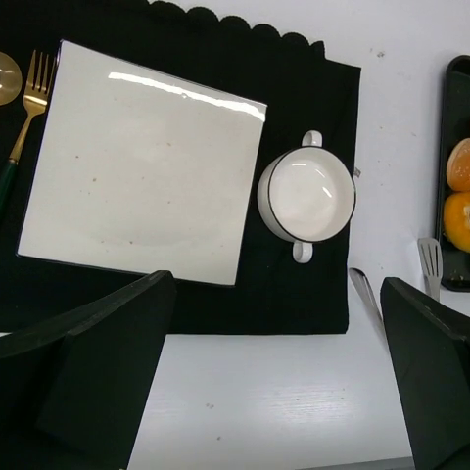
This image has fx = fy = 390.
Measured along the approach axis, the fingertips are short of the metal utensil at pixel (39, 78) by 27.1 cm.
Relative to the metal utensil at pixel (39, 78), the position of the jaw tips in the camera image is lower.
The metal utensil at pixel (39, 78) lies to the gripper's left.
